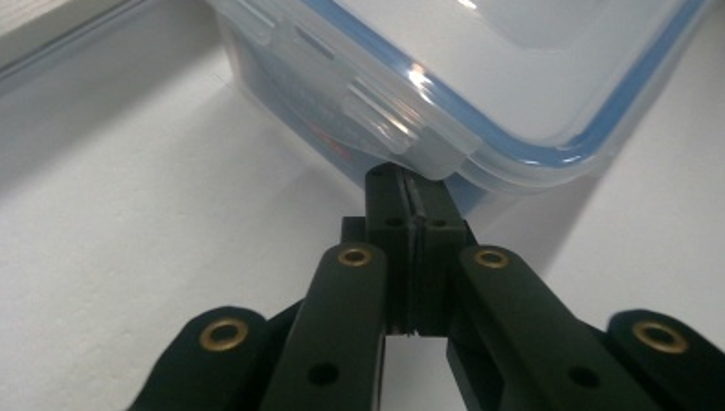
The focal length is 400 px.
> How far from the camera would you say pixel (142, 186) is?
13.3cm.
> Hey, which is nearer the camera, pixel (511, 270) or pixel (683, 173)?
Pixel (511, 270).
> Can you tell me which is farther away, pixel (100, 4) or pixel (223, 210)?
Pixel (100, 4).
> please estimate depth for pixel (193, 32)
16.1cm.
